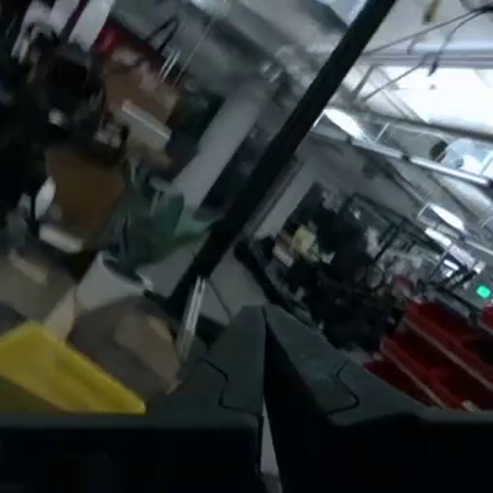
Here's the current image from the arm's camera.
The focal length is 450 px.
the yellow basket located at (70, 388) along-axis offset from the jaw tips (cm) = 29.8
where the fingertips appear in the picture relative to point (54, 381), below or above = above
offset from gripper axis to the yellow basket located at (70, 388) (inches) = 6.9 to the left, 9.7 down
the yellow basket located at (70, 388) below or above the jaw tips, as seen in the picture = below
